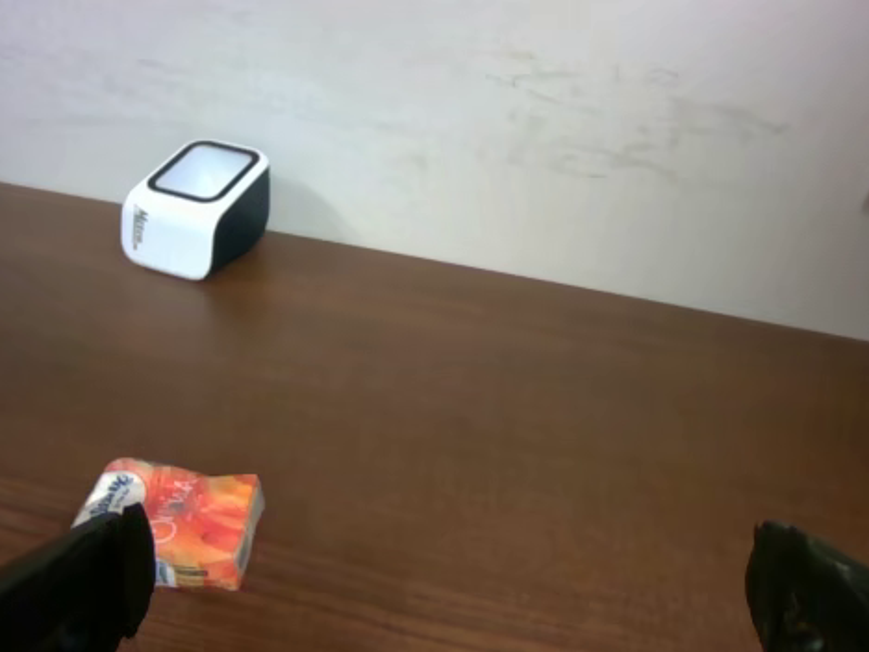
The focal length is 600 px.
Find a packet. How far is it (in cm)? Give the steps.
Pixel: (204, 508)
Edge pixels: (159, 583), (175, 467)
Span in the image = √((175 - 159)² + (583 - 467)²) = 117 px
True span ≈ 5.3 cm
Distance = focal length × true span / span in the image = 600 × 5.3 / 117 = 27.2 cm
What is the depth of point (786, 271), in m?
0.594
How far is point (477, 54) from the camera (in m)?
0.536
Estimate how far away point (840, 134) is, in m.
0.528
